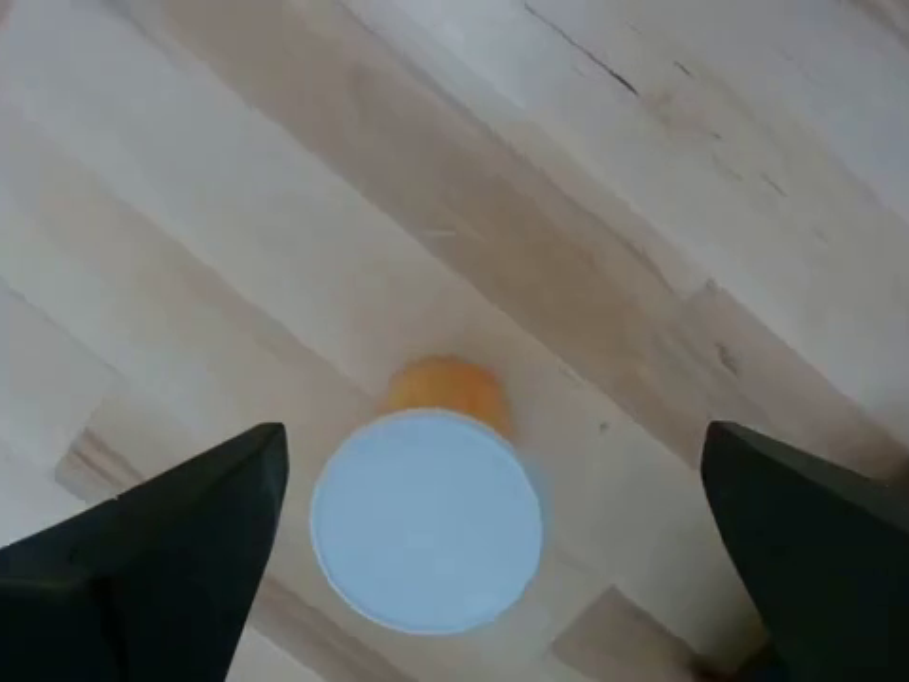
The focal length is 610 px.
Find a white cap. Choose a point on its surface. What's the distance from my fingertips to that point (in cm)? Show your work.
Where the fingertips would meet: pixel (501, 446), depth ≈ 10.9 cm
White cap: pixel (428, 516), depth ≈ 11.4 cm
Forward = object depth − fingertip depth = 11.4 − 10.9 = 0.5 cm
Right of the fingertips ≈ -1.3 cm
Down from the fingertips ≈ 1.4 cm
Total distance = √(forward² + right² + down²) = √(0.5² + (-1.3)² + 1.4²) = 2.0 cm
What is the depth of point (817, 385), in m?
0.168
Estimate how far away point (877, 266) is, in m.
0.160
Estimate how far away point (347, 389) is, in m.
0.178
